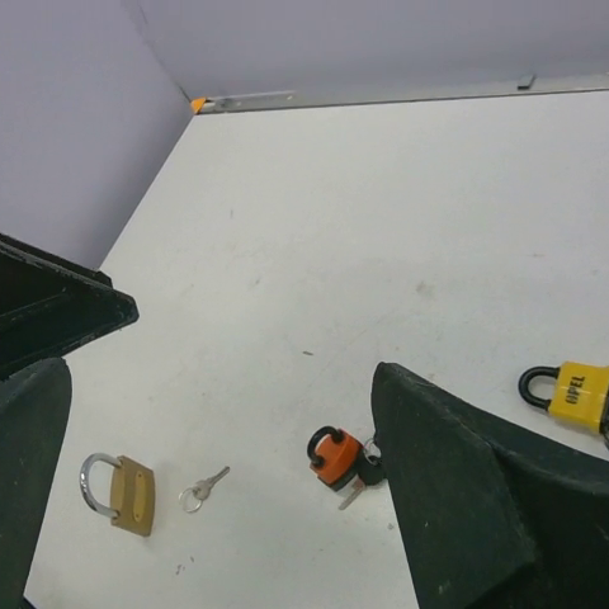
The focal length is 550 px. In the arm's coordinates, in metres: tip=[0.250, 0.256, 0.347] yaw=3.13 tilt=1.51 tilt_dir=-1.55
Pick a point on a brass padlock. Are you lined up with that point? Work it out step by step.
Brass padlock: pixel (132, 508)
Where the gripper would land, going straight down: (463, 577)
Gap right in the picture ≈ -0.283 m
Gap up in the picture ≈ 0.082 m
Picture right, in the arm's axes = (cos(yaw), sin(yaw)) = (cos(3.13), sin(3.13)) = (-1.000, 0.012)
Picture up, in the arm's axes = (-sin(yaw), cos(yaw)) = (-0.012, -1.000)
Move = gap right * picture right + gap up * picture up = -0.283 * (-1.000, 0.012) + 0.082 * (-0.012, -1.000) = (0.282, -0.085) m
New position = tip + move = (0.250, 0.256) + (0.282, -0.085) = (0.532, 0.171) m
Distance to move = sqrt(0.282^2 + (-0.085)^2) = 0.295 m
Lined up (within 0.02 m)? 0.295 >= 0.02, so no
